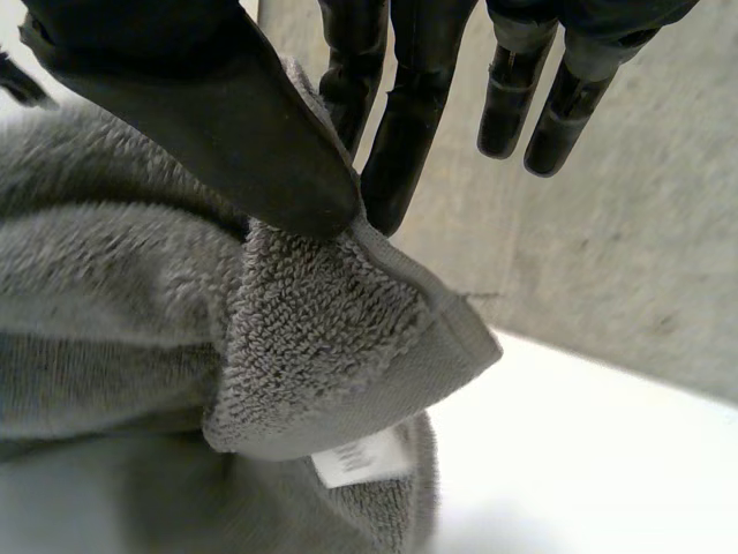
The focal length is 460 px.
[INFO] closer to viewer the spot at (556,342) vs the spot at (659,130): The spot at (659,130)
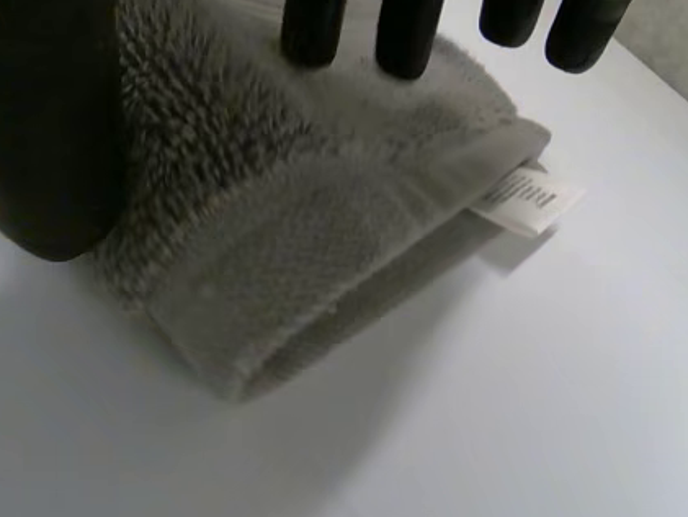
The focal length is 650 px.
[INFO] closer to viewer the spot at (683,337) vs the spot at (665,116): The spot at (683,337)
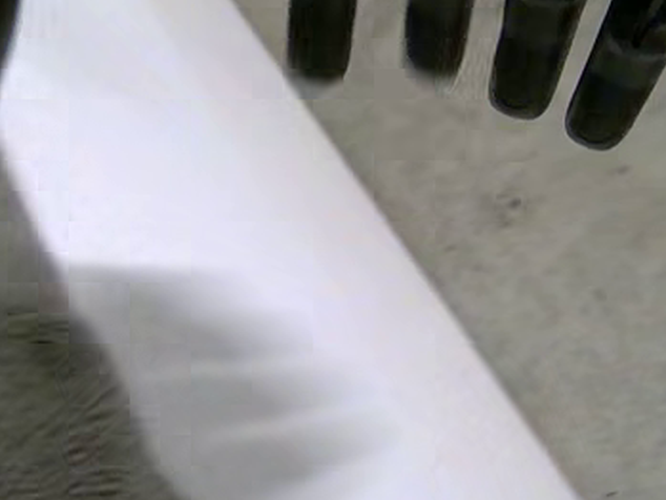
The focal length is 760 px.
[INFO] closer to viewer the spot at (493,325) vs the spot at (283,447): The spot at (283,447)
